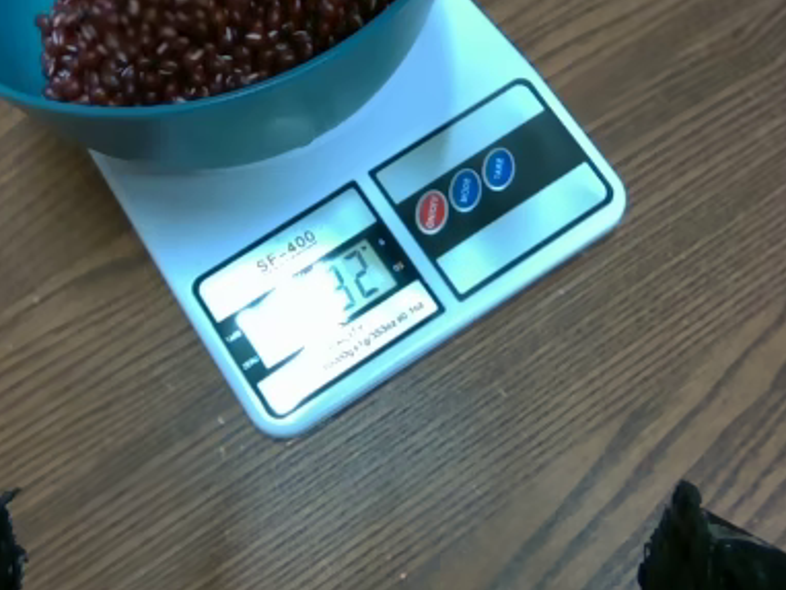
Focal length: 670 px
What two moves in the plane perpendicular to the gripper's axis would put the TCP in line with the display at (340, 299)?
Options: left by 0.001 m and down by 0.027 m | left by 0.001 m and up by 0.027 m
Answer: left by 0.001 m and down by 0.027 m
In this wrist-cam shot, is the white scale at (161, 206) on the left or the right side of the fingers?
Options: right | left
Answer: left
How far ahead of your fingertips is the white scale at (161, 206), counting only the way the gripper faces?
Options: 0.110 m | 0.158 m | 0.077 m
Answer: 0.158 m
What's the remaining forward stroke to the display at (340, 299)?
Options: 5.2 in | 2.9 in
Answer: 5.2 in
